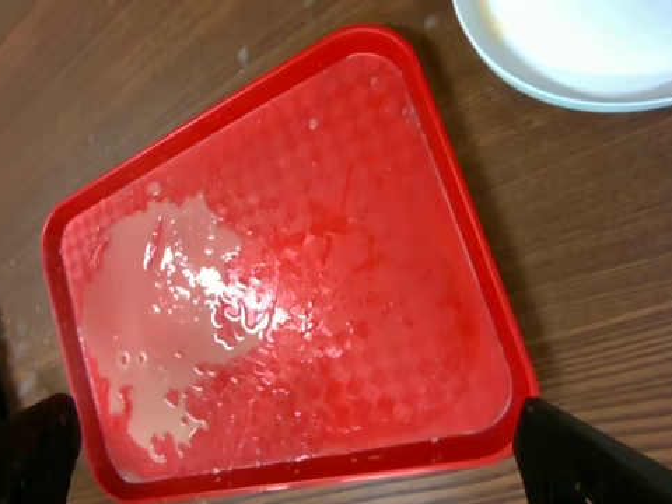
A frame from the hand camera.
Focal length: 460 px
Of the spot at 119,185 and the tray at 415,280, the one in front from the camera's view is the tray at 415,280.
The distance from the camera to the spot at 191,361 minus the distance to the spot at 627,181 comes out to 116 millimeters.
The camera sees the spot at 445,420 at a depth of 301 millimeters.
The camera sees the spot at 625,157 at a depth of 268 millimeters.
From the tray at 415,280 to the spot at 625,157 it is 138 millimeters.
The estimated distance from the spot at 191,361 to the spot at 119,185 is 180 millimeters.
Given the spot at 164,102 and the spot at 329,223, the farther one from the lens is the spot at 164,102.
